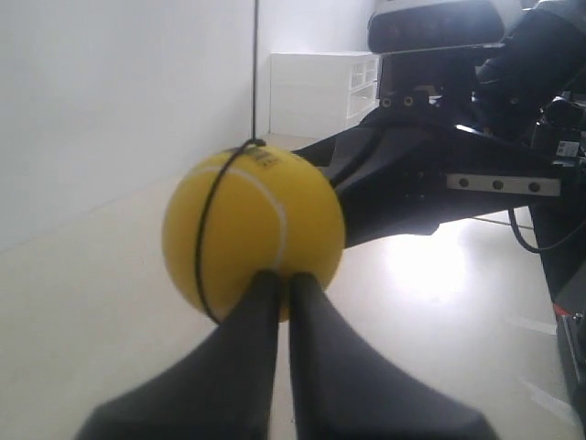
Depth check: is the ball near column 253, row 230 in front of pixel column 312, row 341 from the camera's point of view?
No.
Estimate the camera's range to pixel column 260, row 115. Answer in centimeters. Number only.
122.9
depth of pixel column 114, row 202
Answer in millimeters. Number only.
810
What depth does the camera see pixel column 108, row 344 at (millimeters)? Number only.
464
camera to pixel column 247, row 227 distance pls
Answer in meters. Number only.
0.125
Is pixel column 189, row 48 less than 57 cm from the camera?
No.
